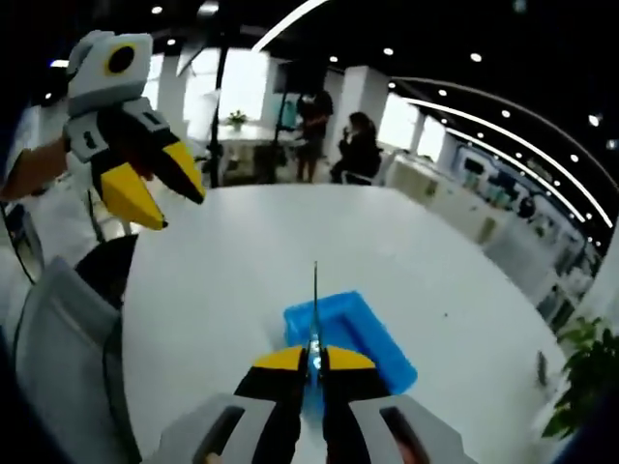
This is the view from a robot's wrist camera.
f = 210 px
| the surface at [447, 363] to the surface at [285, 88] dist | 1.9 m. |
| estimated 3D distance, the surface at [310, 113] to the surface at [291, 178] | 0.9 m. |
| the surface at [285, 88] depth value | 1.3 m. |
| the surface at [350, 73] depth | 2.7 m. |
